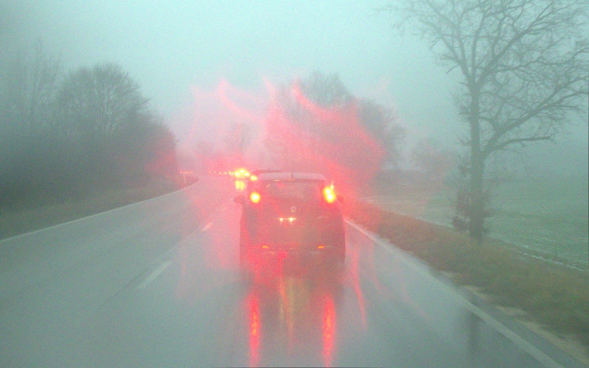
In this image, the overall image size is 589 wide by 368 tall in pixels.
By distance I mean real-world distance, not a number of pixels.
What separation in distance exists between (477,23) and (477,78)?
6.11ft

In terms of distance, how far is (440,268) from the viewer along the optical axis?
15.8 metres

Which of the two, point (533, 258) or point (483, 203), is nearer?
point (533, 258)

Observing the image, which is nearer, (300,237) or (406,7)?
(300,237)

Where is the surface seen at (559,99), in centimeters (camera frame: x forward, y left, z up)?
(3226, -818, 248)

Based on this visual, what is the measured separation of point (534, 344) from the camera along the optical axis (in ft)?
30.4

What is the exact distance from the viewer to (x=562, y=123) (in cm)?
2947

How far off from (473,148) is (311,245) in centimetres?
1772

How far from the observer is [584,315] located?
421 inches

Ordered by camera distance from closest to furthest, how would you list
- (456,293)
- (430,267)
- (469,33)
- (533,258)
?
(456,293) → (533,258) → (430,267) → (469,33)

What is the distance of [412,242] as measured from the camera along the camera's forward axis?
20.8 m

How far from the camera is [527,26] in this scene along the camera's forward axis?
3183 centimetres

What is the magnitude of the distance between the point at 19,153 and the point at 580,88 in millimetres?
21731

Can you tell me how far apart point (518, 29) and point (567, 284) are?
20.3 metres

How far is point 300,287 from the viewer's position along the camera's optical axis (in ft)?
50.8

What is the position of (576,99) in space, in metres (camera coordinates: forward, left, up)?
(32.30, -8.72, 2.48)

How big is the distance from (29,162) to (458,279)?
3054cm

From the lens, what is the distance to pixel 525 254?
55.8 ft

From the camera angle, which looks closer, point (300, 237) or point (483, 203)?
point (300, 237)

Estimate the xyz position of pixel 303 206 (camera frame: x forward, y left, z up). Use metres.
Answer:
(15.52, -0.17, -0.39)

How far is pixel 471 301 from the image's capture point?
1197 cm

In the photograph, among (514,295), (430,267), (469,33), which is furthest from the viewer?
(469,33)

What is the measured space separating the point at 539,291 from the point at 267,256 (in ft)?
15.5
